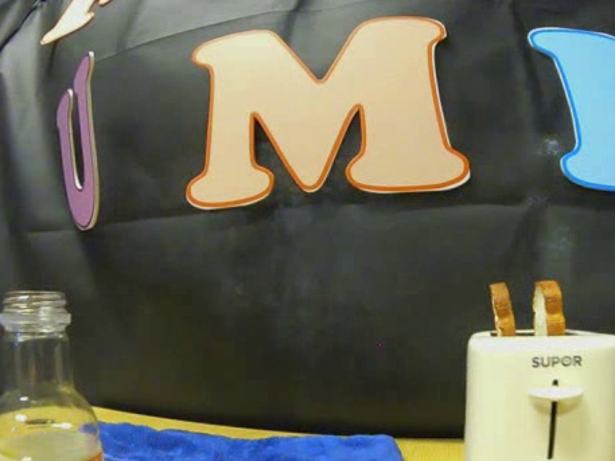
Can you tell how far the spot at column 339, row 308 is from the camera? The camera is 54.9 centimeters from the spot at column 339, row 308.
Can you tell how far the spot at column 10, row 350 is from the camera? Close to 18.8 centimeters.
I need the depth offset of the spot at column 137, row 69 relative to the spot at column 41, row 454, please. Around 54.9 centimeters, I think.
